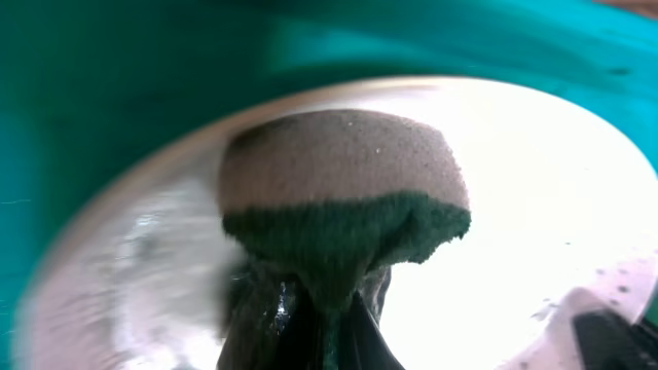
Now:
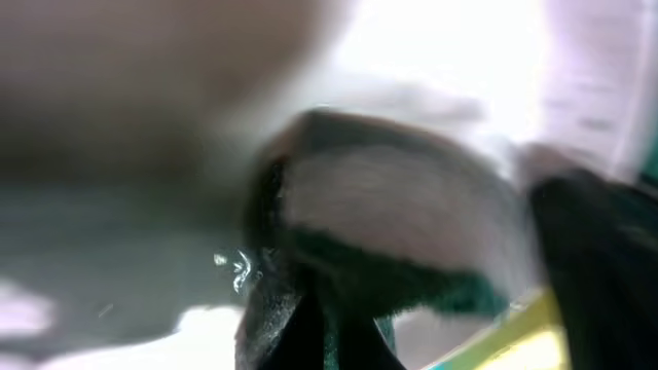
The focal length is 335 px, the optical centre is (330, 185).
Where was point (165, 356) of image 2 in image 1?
out of view
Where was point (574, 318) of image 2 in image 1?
moved
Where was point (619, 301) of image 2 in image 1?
out of view
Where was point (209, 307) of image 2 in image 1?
out of view
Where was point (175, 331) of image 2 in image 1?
out of view
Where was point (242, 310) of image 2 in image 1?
out of view
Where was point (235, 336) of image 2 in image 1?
out of view
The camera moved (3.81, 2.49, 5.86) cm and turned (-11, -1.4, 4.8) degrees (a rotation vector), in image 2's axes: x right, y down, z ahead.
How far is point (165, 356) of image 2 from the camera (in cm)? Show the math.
Match in image 1: out of view, so can't triangulate
Depth by eye ≈ 10.2 cm
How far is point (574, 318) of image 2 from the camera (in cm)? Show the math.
Match in image 1: it moved, so can't triangulate
Depth by eye ≈ 7.2 cm
